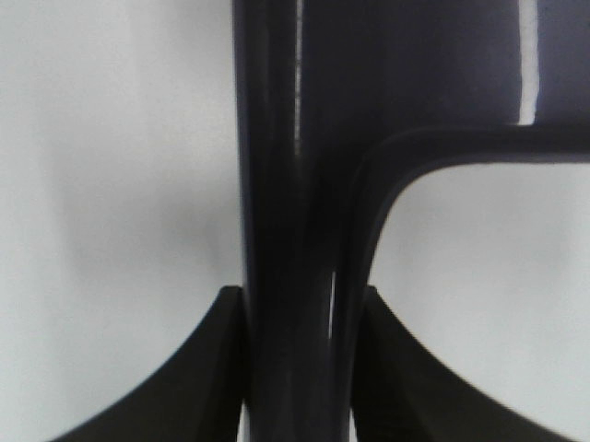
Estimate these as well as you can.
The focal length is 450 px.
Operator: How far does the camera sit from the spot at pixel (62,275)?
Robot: 16.1cm
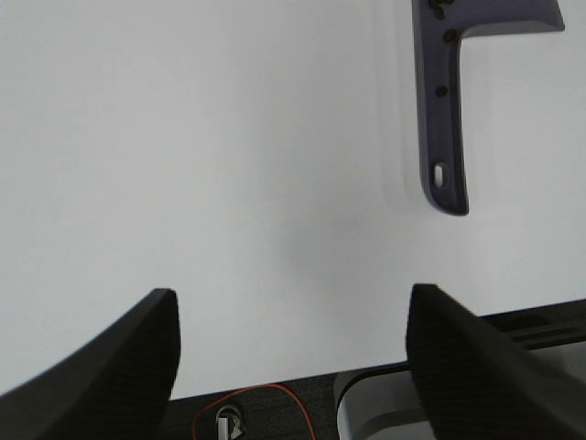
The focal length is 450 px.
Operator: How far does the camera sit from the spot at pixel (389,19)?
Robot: 36.5cm
